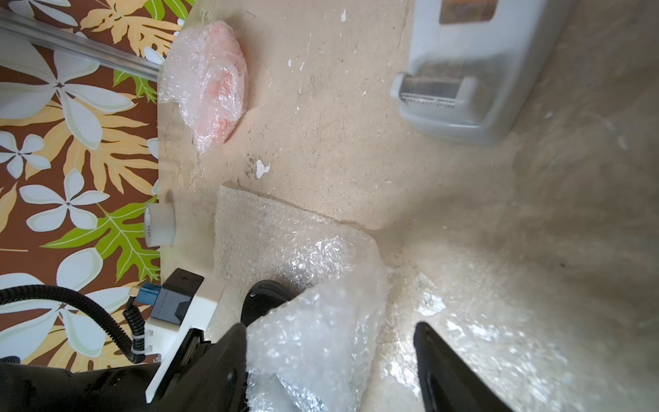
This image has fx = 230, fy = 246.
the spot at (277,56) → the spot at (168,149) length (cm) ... 49.2
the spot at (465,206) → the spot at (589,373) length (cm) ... 8.0
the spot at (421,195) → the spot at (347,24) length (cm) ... 14.0
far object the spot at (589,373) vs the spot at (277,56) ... spot at (277,56)
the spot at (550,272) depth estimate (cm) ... 10.5
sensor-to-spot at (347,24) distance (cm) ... 18.3
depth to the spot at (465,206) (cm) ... 12.8
